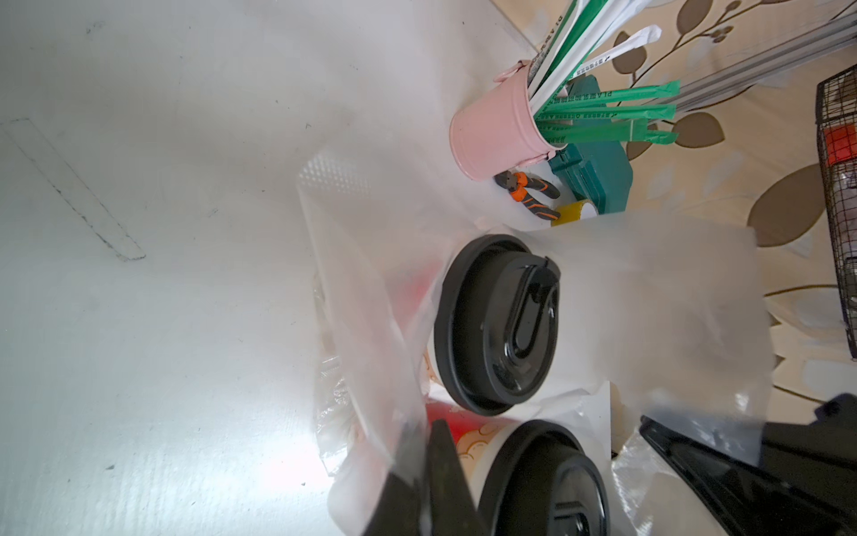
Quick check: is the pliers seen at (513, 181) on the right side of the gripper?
yes

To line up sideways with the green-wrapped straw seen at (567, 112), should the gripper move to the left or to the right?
right

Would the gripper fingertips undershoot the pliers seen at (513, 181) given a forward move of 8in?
yes

